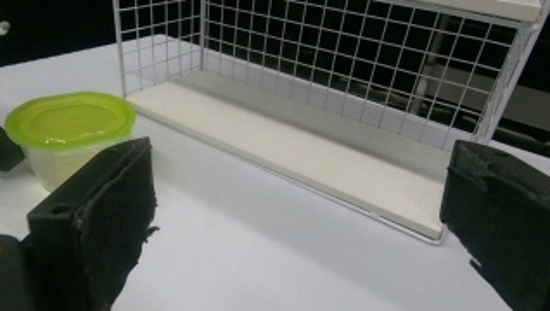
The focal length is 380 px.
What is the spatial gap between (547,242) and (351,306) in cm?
22.2

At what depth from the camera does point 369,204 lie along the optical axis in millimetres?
348

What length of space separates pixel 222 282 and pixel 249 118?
0.23 m

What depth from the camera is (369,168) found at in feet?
1.30

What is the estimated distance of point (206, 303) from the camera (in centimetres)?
25.6

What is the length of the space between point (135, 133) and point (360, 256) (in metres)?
0.28

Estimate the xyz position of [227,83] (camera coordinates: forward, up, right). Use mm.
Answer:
(545, 105, -70)

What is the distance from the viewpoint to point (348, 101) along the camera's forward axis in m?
0.54

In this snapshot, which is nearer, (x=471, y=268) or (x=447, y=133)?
(x=471, y=268)

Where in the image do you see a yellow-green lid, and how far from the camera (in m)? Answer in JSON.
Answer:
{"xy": [73, 132], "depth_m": 0.325}

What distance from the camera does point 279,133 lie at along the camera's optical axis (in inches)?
17.22

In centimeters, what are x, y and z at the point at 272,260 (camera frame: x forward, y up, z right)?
(29.6, -8.1, -0.2)

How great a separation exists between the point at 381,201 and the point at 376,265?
0.221 feet

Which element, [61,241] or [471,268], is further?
[471,268]

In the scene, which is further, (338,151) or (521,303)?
(338,151)

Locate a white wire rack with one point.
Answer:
(327,151)

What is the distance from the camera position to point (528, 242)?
70 millimetres

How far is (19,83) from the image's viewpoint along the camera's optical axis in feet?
1.65

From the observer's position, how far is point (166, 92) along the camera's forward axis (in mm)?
500
